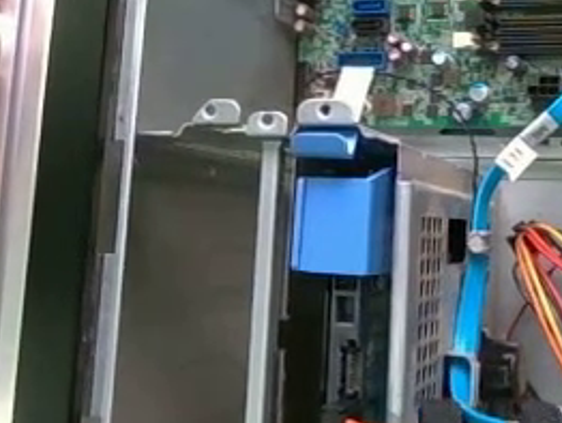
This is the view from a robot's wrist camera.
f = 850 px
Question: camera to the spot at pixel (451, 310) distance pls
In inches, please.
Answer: 11.7 in or so.

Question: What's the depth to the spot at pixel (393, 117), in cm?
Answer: Roughly 38.5 cm.

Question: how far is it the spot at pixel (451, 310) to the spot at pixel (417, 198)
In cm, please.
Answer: Estimated: 6.0 cm.

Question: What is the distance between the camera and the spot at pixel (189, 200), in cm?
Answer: Depth: 33.3 cm.

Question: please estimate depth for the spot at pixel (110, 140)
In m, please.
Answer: The depth is 0.260 m.

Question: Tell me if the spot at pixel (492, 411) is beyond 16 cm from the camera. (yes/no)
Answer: yes

